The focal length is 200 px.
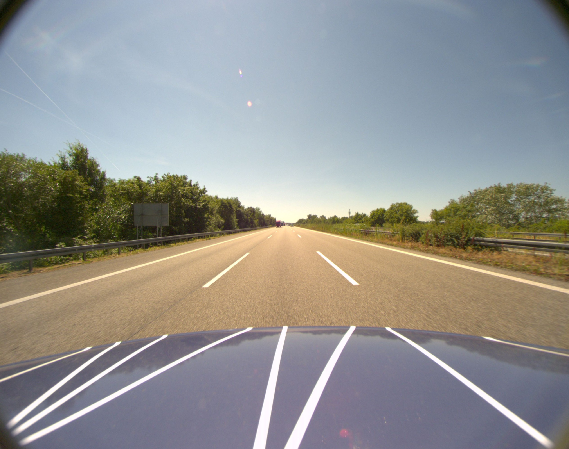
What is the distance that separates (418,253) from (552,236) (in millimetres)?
21833

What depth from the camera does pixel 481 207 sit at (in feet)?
125

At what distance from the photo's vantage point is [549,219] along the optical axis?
27653 millimetres

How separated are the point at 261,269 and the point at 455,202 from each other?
2081 inches

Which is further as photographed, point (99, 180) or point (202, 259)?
point (99, 180)

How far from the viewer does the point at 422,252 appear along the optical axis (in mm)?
10056

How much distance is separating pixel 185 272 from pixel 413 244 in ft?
37.8

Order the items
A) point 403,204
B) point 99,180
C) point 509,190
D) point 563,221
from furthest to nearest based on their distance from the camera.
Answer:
point 403,204
point 509,190
point 563,221
point 99,180

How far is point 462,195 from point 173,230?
58.9 metres

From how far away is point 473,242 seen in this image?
7.89 meters

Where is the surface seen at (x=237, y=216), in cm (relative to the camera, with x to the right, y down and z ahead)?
(-1349, -287, 5562)

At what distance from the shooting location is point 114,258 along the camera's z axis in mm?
10734

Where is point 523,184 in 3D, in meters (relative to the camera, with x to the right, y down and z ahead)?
(40.54, -7.18, 34.08)

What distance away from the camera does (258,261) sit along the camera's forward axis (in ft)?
29.7

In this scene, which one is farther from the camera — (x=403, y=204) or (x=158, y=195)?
(x=403, y=204)

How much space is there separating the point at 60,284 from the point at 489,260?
14.5m

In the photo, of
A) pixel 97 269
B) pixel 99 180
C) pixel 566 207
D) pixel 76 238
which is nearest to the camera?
pixel 97 269

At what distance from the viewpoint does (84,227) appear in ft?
45.0

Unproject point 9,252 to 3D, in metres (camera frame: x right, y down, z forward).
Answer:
(-12.90, 1.18, 9.35)

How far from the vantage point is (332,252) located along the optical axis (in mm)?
11307

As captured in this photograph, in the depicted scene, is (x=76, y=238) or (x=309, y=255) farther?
(x=76, y=238)

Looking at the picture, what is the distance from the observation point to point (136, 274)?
7232 millimetres

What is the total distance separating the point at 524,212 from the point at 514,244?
43.5 m
